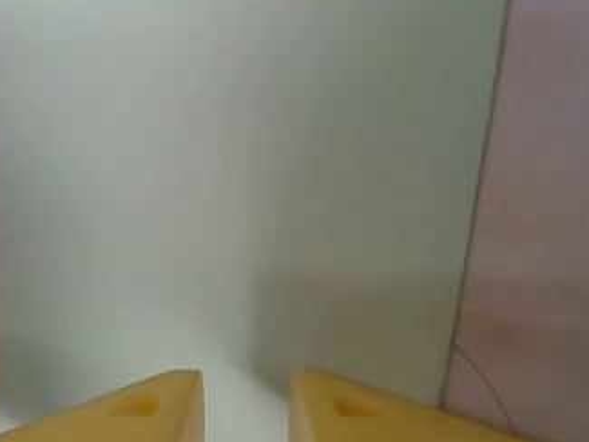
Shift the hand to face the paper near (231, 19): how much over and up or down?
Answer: 0.1 inches to the left, 1.9 inches up
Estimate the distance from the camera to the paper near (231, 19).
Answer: 3.3 inches
